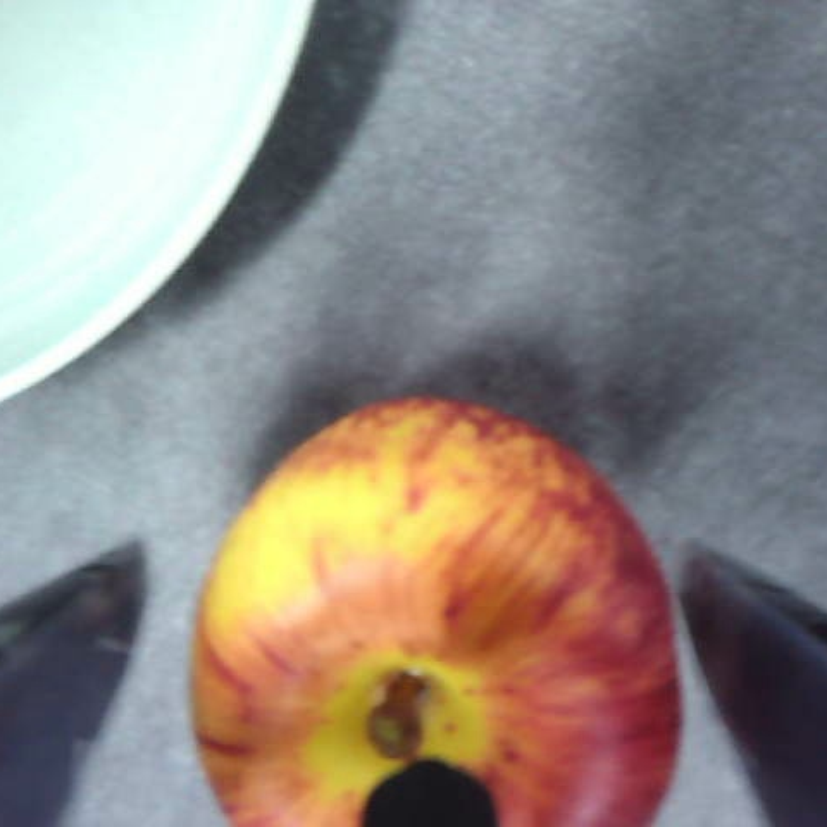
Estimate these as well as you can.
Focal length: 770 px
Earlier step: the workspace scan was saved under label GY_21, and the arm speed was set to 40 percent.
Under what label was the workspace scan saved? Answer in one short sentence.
The workspace scan was saved under label GY_21.
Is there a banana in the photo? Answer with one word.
No
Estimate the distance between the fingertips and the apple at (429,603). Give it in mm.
Roughly 44 millimetres.
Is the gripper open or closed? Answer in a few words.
The gripper is open.
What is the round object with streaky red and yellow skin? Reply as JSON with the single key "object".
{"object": "apple"}
